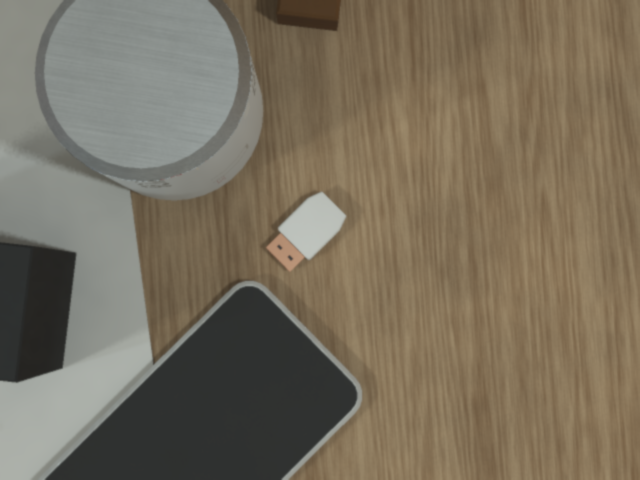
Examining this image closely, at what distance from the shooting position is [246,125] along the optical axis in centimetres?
49.8

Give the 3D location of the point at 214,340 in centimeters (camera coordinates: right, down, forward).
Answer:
(-4.3, 4.1, 56.5)

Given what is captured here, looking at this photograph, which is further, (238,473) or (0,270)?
(238,473)

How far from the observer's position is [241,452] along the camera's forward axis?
564 millimetres

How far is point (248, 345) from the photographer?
0.565 m

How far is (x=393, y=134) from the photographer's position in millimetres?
577

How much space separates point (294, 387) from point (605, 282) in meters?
0.137

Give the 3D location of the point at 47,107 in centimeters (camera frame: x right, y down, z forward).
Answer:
(-9.2, -4.5, 46.8)

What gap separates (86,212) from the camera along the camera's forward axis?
57.5 cm

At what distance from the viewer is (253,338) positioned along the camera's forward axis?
22.26 inches

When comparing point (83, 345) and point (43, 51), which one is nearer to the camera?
point (43, 51)

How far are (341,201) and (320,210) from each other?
1.3 cm

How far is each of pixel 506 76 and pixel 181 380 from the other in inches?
7.29

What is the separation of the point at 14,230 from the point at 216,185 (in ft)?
0.293

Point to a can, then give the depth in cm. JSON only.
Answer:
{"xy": [151, 92], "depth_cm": 46.7}

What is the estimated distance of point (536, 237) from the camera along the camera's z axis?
0.576m

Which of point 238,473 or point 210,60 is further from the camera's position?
point 238,473

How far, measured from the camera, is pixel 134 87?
46.7 cm
